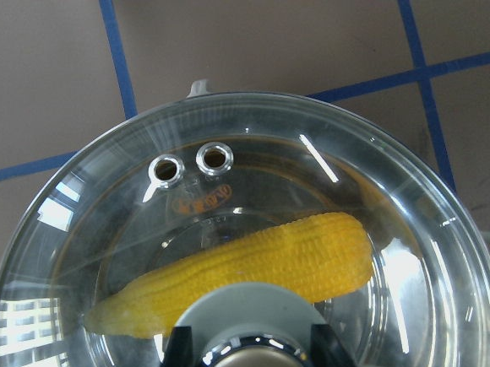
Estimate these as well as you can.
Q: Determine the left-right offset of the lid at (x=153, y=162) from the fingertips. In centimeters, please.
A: left by 4.8
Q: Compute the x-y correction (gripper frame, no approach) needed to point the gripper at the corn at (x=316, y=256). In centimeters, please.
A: right by 4.1, up by 2.2
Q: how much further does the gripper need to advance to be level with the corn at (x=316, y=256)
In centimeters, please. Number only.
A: 6.2
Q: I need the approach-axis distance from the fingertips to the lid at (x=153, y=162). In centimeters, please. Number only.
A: 5.1
